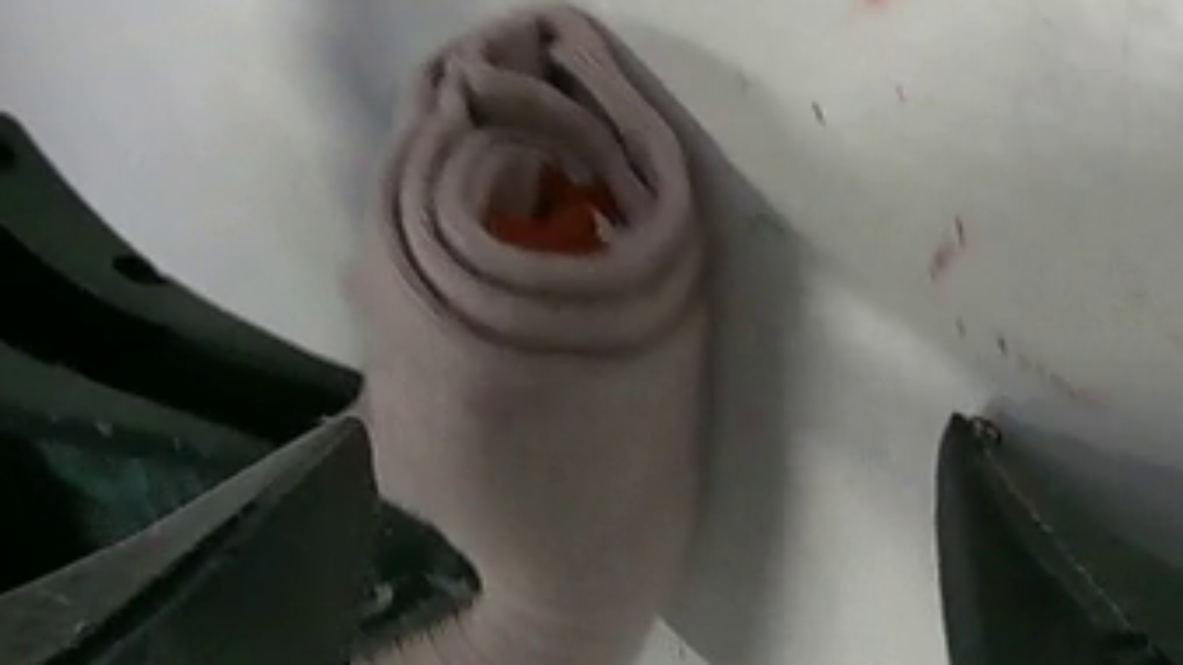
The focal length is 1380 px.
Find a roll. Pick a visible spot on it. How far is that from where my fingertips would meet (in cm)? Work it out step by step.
Where the fingertips would meet: pixel (651, 462), depth: about 14.9 cm
Roll: pixel (551, 386), depth: about 16.6 cm
Forward = object depth - fingertip depth = 16.6 - 14.9 = 1.7 cm
Right of the fingertips: about -1.3 cm
Down from the fingertips: about -0.7 cm
Total distance = sqrt(forward^2 + right^2 + down^2) = sqrt(1.7^2 + (-1.3)^2 + (-0.7)^2) = 2.3 cm
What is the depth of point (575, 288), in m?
0.16
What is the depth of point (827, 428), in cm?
17.0
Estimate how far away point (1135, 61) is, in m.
0.11
